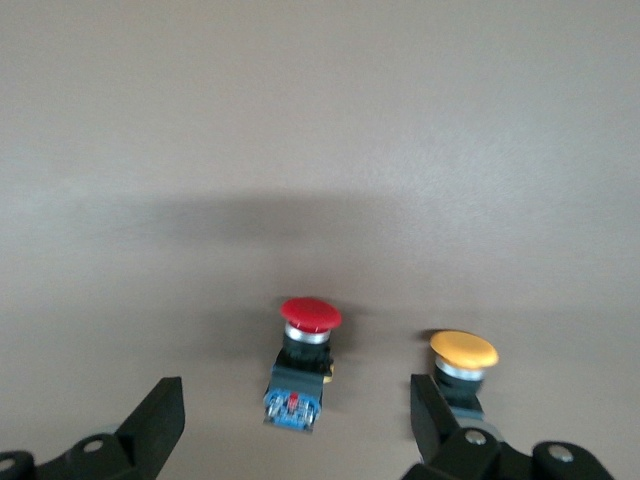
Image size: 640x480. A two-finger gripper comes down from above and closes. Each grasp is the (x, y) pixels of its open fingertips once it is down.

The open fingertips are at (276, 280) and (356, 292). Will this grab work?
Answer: No

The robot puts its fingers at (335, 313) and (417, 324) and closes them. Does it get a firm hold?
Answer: No

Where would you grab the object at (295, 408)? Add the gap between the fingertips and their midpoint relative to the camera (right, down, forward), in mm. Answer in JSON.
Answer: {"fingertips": [[264, 346], [351, 360]], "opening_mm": 56, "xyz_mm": [-10, 71, 246]}

